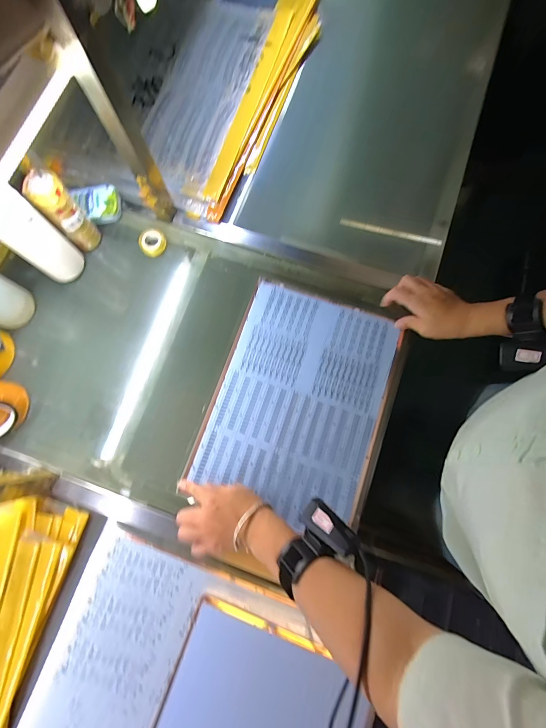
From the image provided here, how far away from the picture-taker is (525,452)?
0.251 metres

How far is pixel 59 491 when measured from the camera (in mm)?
495

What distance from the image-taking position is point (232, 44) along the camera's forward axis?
647mm

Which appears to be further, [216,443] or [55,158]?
[55,158]

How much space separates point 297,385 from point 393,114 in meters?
0.382

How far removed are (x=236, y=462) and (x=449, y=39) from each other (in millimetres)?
522

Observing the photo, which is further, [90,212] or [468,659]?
[90,212]

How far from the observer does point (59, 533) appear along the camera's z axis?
0.473 metres

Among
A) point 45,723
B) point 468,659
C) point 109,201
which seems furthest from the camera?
point 109,201

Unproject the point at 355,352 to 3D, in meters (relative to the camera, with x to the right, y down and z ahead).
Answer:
(0.139, -0.020, 0.545)

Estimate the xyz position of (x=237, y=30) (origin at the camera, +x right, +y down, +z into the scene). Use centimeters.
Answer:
(-6.9, -65.4, 63.5)

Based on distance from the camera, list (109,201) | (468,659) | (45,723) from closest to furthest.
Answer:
(468,659), (45,723), (109,201)

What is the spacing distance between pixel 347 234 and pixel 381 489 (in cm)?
58.7

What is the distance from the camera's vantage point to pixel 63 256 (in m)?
0.540

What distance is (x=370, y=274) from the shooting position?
0.583 meters

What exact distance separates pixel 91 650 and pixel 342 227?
32.76 inches

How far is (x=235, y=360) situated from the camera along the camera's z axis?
543mm

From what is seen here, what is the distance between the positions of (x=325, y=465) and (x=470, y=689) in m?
0.297

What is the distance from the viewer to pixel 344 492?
0.483 metres

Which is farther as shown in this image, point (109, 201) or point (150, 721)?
point (109, 201)

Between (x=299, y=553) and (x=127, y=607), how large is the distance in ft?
0.953

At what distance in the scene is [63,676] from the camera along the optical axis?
43.7 cm

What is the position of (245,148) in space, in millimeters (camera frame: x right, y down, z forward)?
(-50, -395, 594)
